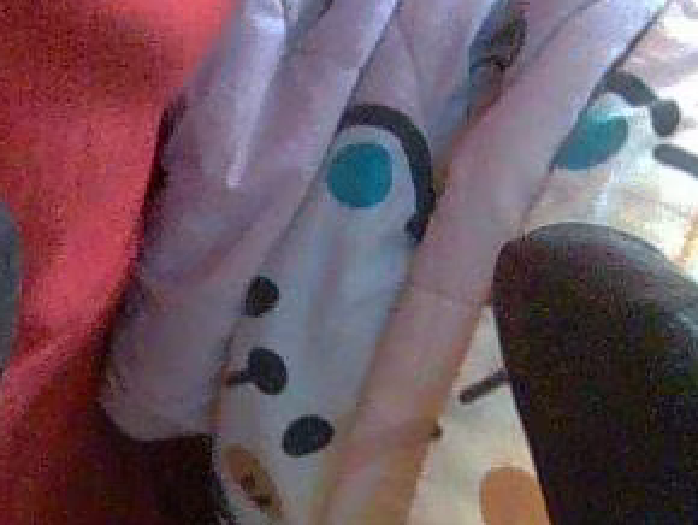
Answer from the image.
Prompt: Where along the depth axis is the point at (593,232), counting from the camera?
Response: 0.099 m

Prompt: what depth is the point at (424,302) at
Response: 0.369 m

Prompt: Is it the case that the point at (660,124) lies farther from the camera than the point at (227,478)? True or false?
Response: false

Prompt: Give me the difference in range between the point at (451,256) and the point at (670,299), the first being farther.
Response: 0.284 m

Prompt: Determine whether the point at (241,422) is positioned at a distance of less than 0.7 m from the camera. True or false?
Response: true

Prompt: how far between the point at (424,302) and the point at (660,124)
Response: 0.104 m

